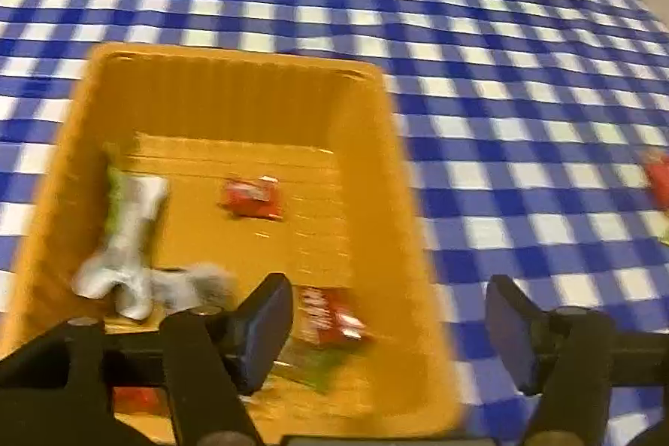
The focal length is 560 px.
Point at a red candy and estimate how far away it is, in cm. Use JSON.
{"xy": [257, 200], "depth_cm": 36.4}
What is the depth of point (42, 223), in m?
0.251
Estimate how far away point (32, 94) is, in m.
0.400
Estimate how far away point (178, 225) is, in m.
0.352
